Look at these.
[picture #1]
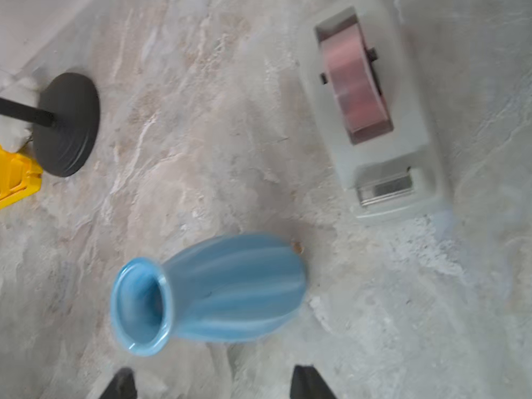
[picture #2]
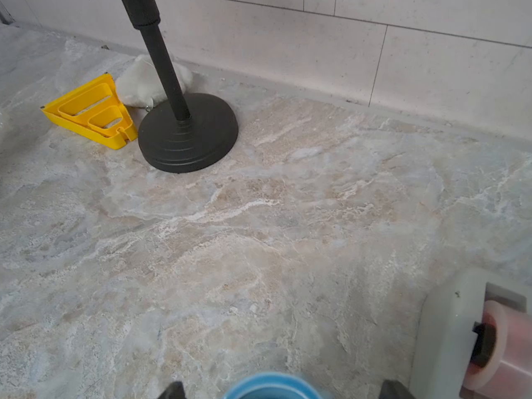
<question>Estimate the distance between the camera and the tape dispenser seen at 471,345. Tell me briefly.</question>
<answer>165 millimetres or so.</answer>
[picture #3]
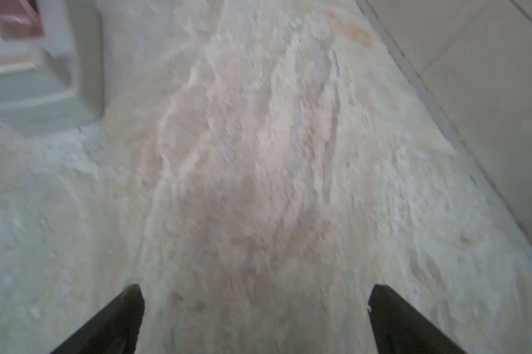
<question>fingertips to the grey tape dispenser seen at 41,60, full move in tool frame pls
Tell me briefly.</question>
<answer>Approximately 114 millimetres left, 77 millimetres up and 67 millimetres forward.</answer>
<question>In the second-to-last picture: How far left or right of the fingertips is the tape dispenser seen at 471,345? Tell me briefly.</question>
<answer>For the tape dispenser seen at 471,345: 110 millimetres right.</answer>
